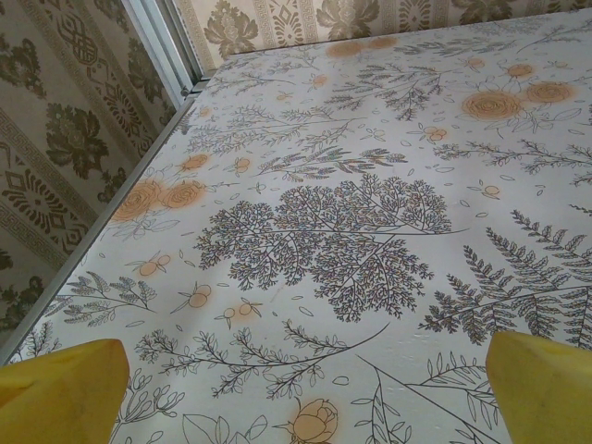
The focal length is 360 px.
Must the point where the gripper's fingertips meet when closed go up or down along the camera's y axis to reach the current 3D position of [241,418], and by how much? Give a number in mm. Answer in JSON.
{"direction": "down", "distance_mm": 51}

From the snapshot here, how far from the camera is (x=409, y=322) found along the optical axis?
0.170 m

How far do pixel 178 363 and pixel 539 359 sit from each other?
159 millimetres

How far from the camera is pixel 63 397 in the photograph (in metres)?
0.072

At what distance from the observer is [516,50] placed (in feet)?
1.035

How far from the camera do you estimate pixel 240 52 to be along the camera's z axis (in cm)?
45.4

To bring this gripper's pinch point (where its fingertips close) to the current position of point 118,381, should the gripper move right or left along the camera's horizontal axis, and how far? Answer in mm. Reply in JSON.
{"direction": "left", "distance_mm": 48}

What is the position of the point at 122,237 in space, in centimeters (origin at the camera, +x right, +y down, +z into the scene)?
(-12.6, 1.0, 25.5)

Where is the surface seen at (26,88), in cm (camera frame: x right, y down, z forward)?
(-22.5, -11.1, 29.4)

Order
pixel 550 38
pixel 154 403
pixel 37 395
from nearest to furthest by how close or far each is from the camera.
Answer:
pixel 37 395, pixel 154 403, pixel 550 38

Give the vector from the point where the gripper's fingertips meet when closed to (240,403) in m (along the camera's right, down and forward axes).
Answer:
(-0.028, 0.047, 0.067)

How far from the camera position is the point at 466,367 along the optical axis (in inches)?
5.96

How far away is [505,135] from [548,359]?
211 mm

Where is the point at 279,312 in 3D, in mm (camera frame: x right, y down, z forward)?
(-10, 47, 188)

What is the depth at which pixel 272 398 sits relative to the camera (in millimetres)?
160

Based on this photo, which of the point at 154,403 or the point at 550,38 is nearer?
the point at 154,403

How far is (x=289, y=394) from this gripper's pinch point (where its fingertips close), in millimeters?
78

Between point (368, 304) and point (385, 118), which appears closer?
point (368, 304)

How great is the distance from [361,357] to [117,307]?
5.73 inches

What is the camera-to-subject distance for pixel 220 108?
356 mm

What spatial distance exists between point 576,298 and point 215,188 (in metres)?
0.226

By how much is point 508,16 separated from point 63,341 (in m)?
0.476

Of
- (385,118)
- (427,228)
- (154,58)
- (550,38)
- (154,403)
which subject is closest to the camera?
(154,403)

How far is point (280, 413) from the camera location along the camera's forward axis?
154mm

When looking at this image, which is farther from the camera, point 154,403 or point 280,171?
point 280,171

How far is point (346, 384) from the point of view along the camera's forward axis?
0.515 feet

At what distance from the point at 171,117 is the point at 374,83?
0.281 m
